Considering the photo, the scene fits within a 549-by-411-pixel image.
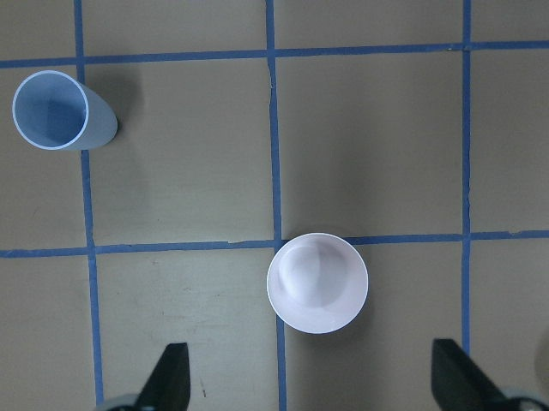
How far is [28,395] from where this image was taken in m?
0.52

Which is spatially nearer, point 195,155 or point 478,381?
point 478,381

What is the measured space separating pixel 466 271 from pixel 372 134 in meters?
0.21

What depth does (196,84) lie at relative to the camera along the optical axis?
19.67 inches

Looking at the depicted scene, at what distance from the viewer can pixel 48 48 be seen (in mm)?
500

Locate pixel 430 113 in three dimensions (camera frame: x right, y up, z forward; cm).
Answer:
(19.2, 11.8, 49.9)

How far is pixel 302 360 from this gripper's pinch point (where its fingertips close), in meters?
0.39

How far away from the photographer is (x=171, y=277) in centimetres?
51.3

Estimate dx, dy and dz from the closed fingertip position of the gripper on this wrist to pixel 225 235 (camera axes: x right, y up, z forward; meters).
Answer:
(-0.079, 0.022, 0.350)

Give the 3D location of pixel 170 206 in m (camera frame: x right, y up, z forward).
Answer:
(-0.136, 0.000, 0.508)

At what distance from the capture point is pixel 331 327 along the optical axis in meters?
0.47

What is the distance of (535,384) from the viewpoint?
0.52 m

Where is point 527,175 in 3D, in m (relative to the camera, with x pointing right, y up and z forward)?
(0.317, 0.040, 0.502)

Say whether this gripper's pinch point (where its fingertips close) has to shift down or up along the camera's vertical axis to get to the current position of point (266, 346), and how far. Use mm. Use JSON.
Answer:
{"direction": "down", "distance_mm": 124}

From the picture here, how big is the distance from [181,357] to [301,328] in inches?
13.95

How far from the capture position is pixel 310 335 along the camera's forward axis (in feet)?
1.69

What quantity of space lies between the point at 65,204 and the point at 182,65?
232 mm

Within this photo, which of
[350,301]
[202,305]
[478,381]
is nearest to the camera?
[478,381]

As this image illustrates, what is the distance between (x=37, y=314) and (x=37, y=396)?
0.11m

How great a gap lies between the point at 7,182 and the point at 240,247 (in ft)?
1.02

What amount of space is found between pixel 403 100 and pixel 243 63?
20.6 centimetres

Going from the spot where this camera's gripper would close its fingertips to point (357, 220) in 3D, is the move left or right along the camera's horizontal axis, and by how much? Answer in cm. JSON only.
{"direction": "right", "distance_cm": 9.0}

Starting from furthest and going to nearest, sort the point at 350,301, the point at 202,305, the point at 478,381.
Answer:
1. the point at 202,305
2. the point at 350,301
3. the point at 478,381

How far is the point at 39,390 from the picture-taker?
0.52 metres

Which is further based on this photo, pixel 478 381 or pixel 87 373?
pixel 87 373

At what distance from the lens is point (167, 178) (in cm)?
50.7

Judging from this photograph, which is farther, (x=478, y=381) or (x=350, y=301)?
(x=350, y=301)
